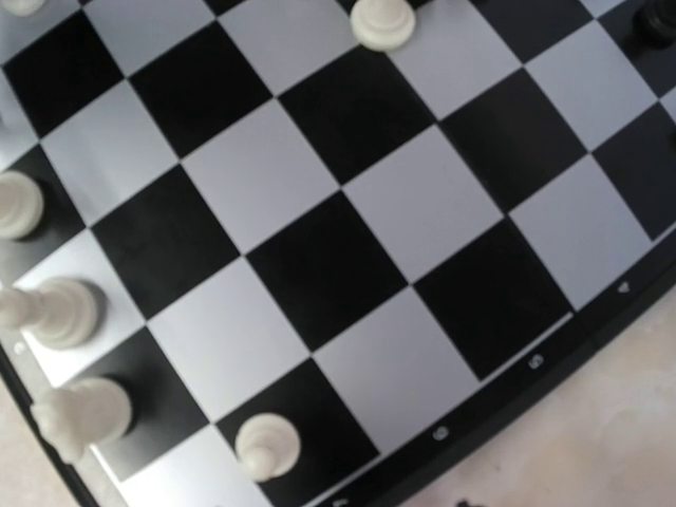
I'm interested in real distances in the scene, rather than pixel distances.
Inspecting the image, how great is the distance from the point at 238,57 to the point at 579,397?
0.466ft

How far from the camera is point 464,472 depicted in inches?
5.87

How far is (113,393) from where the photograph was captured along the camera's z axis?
0.130 metres

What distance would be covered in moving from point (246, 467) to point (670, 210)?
13.5 cm

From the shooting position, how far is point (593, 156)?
0.471 ft

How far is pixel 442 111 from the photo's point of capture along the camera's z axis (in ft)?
0.475

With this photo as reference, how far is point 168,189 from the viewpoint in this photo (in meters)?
0.142

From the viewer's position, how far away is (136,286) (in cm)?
13.9

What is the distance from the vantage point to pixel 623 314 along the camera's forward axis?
0.453ft

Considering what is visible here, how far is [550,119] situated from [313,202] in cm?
7.2

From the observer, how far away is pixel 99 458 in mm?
133

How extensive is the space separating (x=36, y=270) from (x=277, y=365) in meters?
0.073

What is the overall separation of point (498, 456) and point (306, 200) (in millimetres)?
93

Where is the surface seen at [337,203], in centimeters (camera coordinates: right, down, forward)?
(0.1, -1.3, 14.2)

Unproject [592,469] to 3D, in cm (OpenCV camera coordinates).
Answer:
(7.9, 6.6, 14.9)

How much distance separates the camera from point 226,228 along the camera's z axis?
0.463ft

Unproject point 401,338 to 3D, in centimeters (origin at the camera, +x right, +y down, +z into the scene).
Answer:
(1.8, 2.2, 13.8)

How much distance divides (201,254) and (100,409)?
47 millimetres
